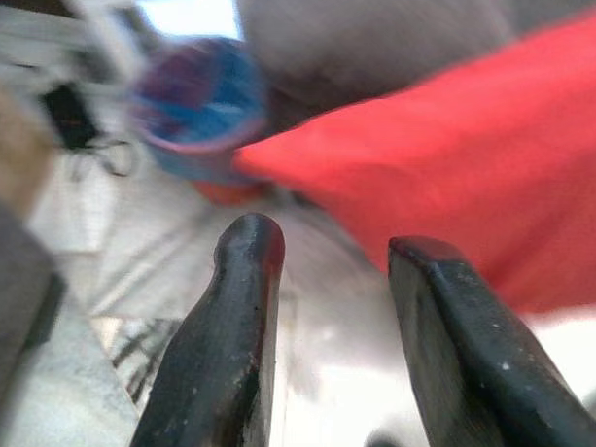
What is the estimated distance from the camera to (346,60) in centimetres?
32.7

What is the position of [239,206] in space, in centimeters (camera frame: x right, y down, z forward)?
(-12.7, -3.7, 86.7)

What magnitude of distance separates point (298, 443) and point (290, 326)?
0.196m

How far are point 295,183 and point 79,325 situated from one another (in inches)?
26.32

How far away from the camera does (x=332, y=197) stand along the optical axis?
0.314 metres

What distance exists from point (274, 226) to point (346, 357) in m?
0.673

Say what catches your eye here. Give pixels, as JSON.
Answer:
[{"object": "pillow", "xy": [458, 176]}]

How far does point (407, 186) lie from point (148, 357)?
2.140 feet

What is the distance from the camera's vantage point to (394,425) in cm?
66.7

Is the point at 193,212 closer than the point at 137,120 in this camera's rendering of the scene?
No

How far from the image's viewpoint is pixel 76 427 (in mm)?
707

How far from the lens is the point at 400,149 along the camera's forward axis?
0.890 ft

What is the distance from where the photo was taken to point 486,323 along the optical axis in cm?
6.1

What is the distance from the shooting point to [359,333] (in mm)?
733

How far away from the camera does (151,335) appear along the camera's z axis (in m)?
0.765

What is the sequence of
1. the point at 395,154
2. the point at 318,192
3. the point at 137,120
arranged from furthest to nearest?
the point at 137,120 → the point at 318,192 → the point at 395,154

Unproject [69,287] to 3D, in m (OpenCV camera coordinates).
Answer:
(-0.468, 0.130, 0.818)

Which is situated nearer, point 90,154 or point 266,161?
point 266,161
